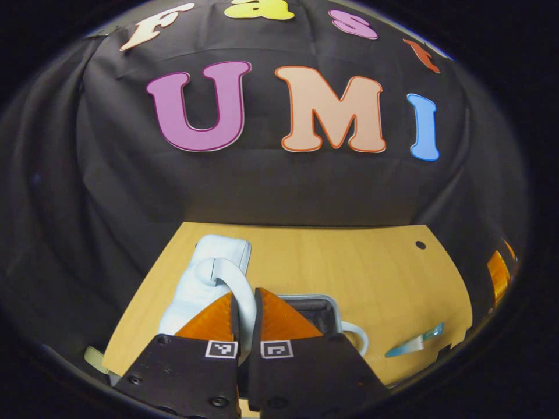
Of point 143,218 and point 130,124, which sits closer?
point 130,124

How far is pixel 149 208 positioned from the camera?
0.611 metres

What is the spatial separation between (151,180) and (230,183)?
297 millimetres

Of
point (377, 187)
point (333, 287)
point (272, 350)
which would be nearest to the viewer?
point (272, 350)

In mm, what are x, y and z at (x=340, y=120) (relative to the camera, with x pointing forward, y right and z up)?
(436, 176, 272)

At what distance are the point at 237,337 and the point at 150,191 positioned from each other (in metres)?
0.688

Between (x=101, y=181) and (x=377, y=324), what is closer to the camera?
(x=377, y=324)

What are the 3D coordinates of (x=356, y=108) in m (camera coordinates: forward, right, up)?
(0.414, 0.224, 0.312)

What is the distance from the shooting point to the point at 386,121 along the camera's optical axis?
436 mm

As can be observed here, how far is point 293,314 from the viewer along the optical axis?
0.100m

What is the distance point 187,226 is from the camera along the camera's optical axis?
0.659 m

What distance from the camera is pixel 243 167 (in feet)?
1.716

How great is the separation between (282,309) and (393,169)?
615 mm

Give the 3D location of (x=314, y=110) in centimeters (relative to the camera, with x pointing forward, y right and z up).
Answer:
(41.8, 10.2, 29.1)

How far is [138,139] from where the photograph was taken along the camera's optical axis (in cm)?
43.0

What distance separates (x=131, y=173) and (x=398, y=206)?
1.020 meters

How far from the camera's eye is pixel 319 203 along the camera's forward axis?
0.616 m

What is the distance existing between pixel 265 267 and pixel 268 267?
0.010 metres

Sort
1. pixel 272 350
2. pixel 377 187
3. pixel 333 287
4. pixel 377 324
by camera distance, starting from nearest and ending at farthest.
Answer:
pixel 272 350, pixel 377 324, pixel 333 287, pixel 377 187

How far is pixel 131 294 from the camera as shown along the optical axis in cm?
63.3

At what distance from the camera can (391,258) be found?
53.5 centimetres

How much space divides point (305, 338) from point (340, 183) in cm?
55.0
